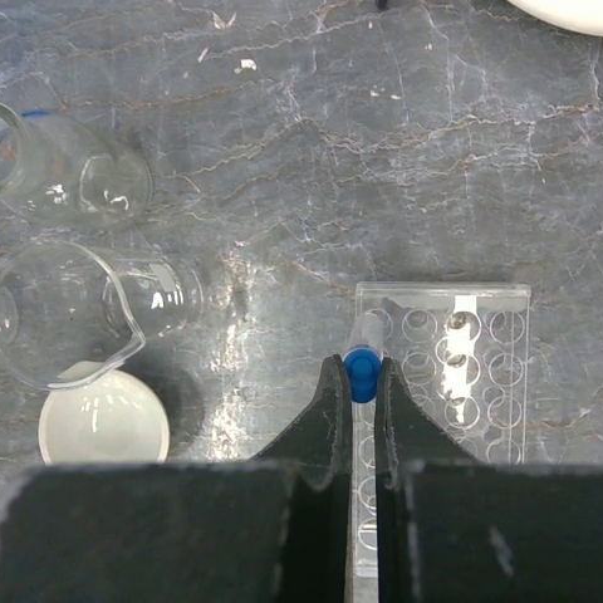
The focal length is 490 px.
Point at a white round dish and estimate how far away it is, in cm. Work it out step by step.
Pixel: (109, 420)
Opposite edges: (40, 418), (164, 415)
Size in the image = sqrt((164 - 40)^2 + (418 - 415)^2) = 124 px
Real size ≈ 6.2 cm
Depth = focal length * real size / size in the image = 490 * 6.2 / 124 = 24.5 cm
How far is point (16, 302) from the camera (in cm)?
25.1
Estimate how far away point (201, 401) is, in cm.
25.4
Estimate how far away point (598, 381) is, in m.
0.24
